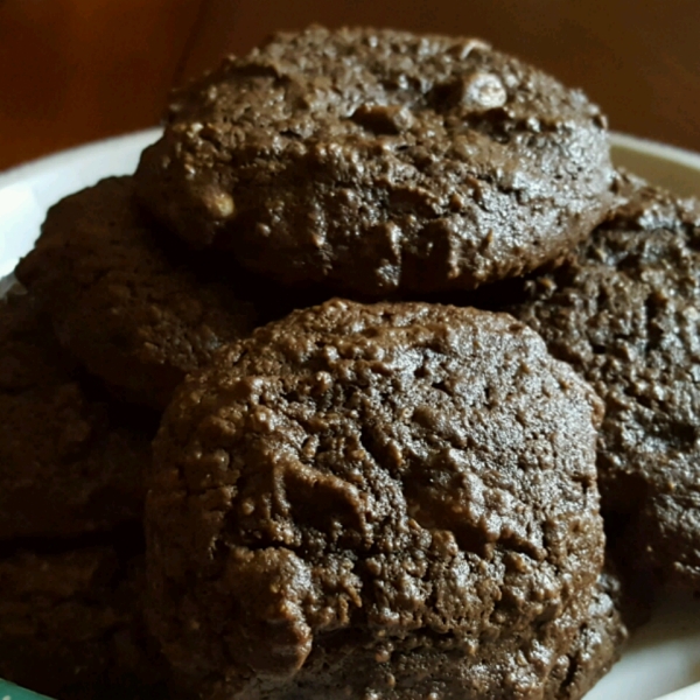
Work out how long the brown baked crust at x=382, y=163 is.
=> 7.2 centimeters
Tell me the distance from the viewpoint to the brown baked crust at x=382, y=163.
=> 19.6 centimeters
